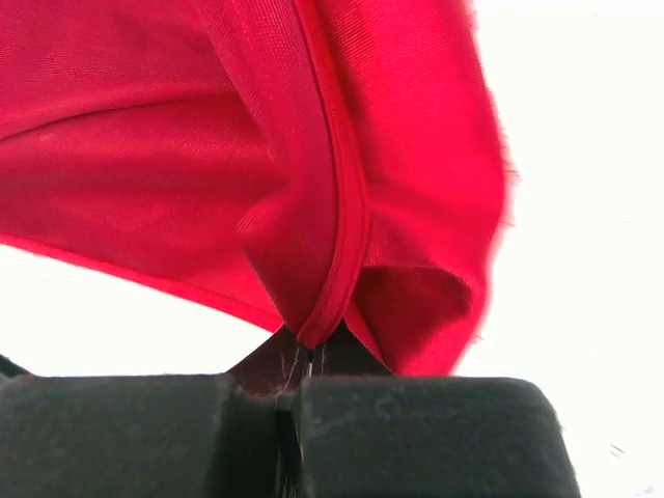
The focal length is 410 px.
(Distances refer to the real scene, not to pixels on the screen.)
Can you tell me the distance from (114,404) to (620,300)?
19.1cm

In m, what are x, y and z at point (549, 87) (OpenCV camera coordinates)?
(0.071, -0.054, 0.133)

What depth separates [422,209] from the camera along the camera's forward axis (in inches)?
5.59

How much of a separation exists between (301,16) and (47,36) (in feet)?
0.320

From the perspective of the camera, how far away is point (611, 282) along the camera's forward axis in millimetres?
163

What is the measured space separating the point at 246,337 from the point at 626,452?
20.2cm

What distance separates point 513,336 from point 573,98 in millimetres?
101

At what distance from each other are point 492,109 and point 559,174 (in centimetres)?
3.6

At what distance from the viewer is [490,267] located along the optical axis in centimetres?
16.5

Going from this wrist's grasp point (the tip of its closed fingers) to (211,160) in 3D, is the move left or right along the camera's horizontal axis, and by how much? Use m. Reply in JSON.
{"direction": "left", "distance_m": 0.037}

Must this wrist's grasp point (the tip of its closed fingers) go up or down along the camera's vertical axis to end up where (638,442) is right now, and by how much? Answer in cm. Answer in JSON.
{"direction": "down", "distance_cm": 7.6}

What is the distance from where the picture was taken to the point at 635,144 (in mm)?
138

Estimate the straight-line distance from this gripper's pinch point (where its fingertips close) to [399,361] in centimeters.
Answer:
3.9

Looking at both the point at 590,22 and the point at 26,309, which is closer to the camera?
the point at 590,22

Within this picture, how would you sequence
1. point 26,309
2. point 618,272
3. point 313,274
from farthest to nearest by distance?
point 26,309
point 618,272
point 313,274

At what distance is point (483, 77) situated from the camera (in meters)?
0.133

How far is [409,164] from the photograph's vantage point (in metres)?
0.136

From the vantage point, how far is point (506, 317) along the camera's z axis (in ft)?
0.580

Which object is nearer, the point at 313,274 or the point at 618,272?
the point at 313,274

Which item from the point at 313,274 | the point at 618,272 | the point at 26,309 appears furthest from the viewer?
the point at 26,309

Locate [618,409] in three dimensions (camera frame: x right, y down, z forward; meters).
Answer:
(0.137, 0.076, 0.194)

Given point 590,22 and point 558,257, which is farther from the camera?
point 558,257

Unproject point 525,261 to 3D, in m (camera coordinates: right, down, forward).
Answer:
(0.077, 0.004, 0.163)

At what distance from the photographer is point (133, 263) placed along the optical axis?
178mm

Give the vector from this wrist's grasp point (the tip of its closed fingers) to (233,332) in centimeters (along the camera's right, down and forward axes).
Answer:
(-4.3, 2.0, 4.9)

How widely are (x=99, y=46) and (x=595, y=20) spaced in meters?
0.162

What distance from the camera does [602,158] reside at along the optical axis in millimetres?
142
